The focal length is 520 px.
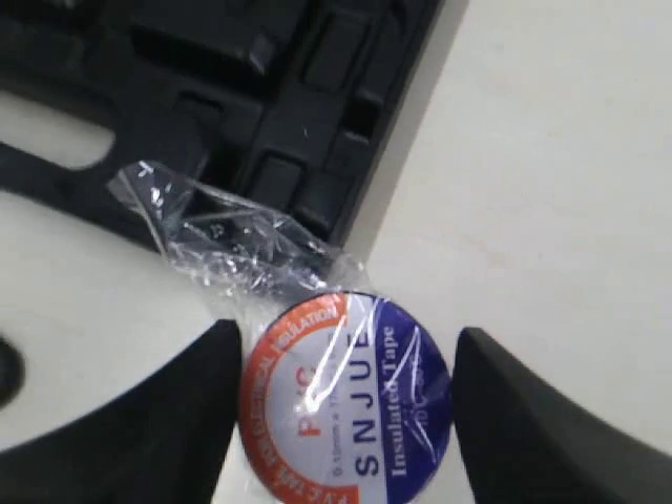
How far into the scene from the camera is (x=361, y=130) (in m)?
0.198

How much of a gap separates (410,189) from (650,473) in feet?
0.509

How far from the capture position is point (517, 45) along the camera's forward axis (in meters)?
0.238

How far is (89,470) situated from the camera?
0.215ft

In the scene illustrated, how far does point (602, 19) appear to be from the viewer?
0.793 feet

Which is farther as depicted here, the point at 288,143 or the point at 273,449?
the point at 288,143

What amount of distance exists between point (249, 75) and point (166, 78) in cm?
3.4

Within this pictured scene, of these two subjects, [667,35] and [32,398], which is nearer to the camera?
[32,398]

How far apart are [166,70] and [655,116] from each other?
8.15 inches

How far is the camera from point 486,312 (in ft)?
0.645

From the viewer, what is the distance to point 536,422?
81 millimetres

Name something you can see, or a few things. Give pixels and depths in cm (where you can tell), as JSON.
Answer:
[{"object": "small tape roll", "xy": [347, 411]}, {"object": "open black toolbox", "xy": [263, 84], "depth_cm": 20.8}]

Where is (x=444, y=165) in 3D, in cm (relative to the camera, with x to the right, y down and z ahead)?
(4.6, -2.7, 21.9)

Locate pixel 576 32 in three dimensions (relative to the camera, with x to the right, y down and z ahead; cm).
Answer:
(11.1, -9.1, 24.0)

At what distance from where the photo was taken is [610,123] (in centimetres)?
22.2

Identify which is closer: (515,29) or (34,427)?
(34,427)

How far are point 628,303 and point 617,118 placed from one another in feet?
0.266

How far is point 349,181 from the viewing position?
187 millimetres
